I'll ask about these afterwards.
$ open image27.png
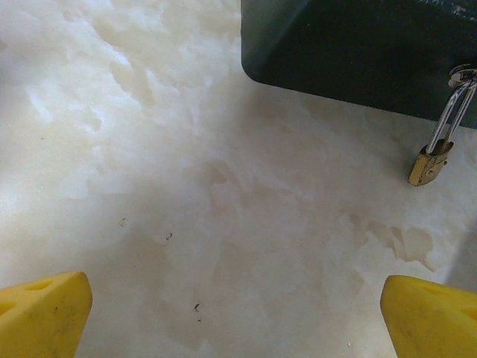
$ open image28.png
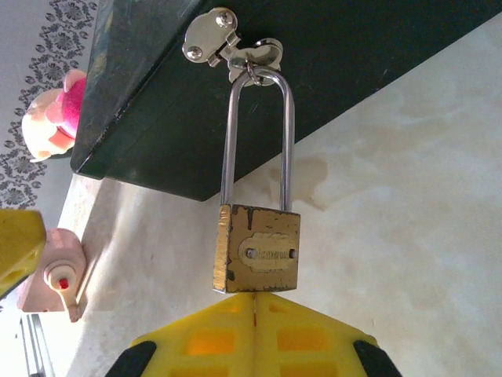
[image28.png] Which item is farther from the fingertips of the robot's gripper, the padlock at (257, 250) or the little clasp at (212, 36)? the little clasp
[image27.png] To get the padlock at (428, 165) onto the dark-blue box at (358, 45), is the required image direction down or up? up
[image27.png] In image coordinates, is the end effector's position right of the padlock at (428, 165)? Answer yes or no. no
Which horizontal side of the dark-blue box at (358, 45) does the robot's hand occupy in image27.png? left
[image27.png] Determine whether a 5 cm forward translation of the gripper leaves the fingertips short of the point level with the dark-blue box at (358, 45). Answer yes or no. yes
